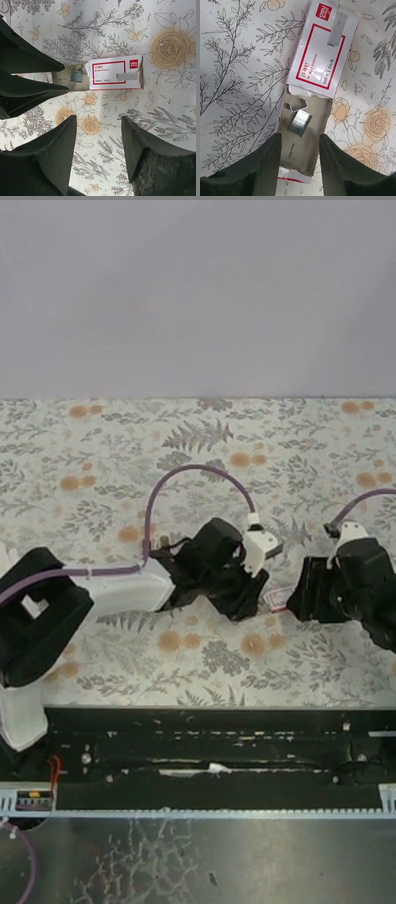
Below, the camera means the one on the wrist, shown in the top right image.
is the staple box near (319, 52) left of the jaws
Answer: no
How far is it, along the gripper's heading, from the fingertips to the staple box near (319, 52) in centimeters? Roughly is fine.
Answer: 5
